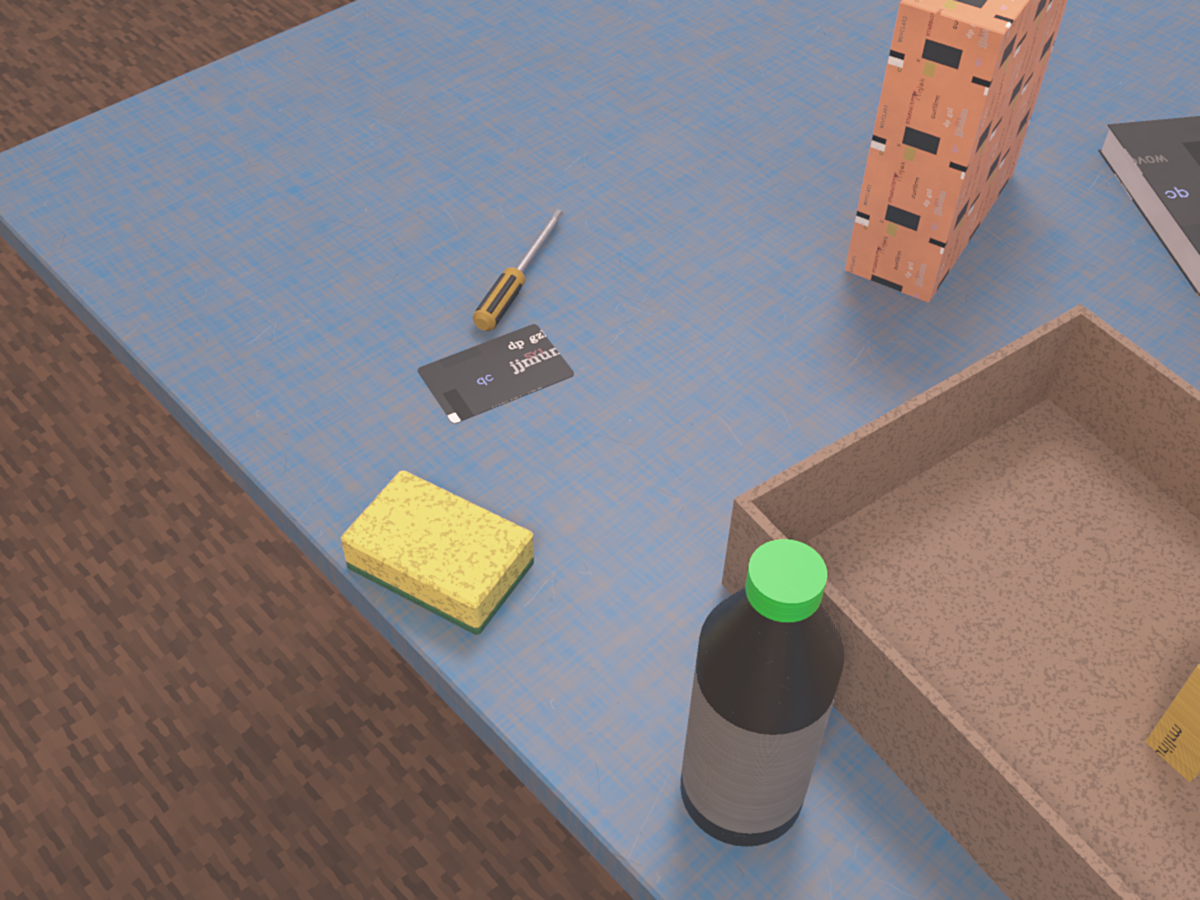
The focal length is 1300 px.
the bottle at (761, 698) camera depth (cm)	51.9
the sponge at (439, 551) camera depth (cm)	69.2
the card at (494, 373) camera depth (cm)	81.8
